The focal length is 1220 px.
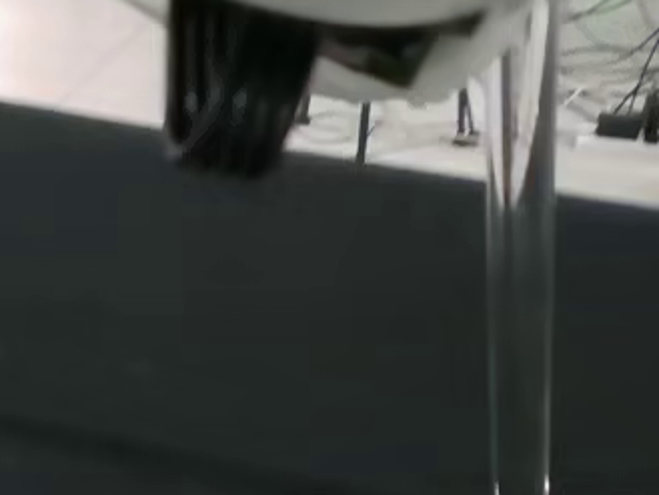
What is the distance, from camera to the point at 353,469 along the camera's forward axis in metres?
0.574

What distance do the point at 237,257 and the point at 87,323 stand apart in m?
0.110

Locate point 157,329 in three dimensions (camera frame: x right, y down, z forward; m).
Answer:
(-0.094, 0.045, 0.664)

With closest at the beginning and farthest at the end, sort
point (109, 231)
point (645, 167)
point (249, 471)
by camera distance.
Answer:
point (249, 471) < point (109, 231) < point (645, 167)

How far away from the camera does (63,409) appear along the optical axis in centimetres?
59.9

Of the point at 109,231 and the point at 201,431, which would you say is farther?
the point at 109,231

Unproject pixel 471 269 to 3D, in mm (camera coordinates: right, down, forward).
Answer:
(86, 13, 739)

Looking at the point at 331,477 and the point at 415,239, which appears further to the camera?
the point at 415,239

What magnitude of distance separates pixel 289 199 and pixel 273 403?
21.9cm

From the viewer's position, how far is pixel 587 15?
3.398m

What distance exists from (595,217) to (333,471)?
0.320 m

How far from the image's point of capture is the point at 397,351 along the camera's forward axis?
66.0 cm

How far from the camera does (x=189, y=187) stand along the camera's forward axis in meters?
0.805

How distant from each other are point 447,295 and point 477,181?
0.500 feet

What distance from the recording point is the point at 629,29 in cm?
332.7

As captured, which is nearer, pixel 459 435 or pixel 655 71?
pixel 459 435

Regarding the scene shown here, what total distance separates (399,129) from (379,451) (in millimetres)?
2221

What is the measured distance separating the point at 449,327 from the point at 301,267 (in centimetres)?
10.1

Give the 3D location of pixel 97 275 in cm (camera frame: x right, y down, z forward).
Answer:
(-13.5, 1.6, 70.8)

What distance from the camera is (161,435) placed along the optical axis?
23.06 inches

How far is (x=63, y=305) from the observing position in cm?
67.7

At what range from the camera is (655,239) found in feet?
2.584

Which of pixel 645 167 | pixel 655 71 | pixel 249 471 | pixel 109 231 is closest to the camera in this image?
pixel 249 471
